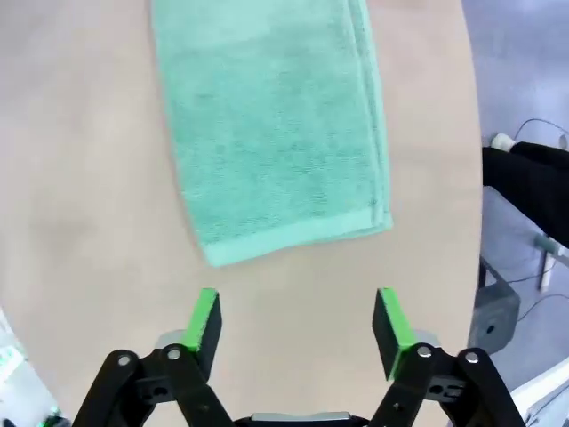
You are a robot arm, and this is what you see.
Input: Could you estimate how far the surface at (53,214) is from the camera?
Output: ~26.8 cm.
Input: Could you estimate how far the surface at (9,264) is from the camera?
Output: ~27.9 cm.
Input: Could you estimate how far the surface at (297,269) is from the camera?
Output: ~30.1 cm.
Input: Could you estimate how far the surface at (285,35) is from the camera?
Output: ~23.7 cm.
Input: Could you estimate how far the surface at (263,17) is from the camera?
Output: ~23.1 cm.
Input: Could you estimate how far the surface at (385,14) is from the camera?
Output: ~23.6 cm.
